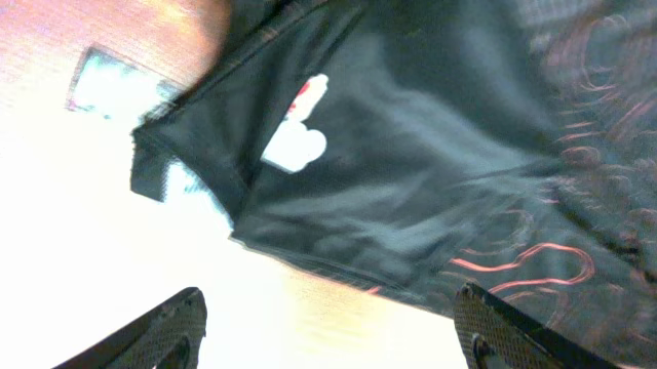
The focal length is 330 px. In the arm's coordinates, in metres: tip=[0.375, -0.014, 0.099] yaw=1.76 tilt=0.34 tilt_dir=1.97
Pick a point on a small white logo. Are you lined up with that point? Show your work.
Small white logo: pixel (295, 148)
Spot straight below the gripper: (267, 173)
Offset right in the picture ≈ 0.017 m
Offset up in the picture ≈ 0.014 m
Picture right, in the arm's axes = (cos(yaw), sin(yaw)) = (cos(1.76), sin(1.76)) = (-0.188, 0.982)
Picture up, in the arm's axes = (-sin(yaw), cos(yaw)) = (-0.982, -0.188)
Move = offset right × picture right + offset up × picture up = 0.017 × (-0.188, 0.982) + 0.014 × (-0.982, -0.188) = (-0.017, 0.014) m
New position = tip + move = (0.375, -0.014) + (-0.017, 0.014) = (0.358, 0.000) m
Distance to move = √((-0.017)² + 0.014²) = 0.022 m
Lined up (within 0.02 m)? 0.022 ≥ 0.02, so no
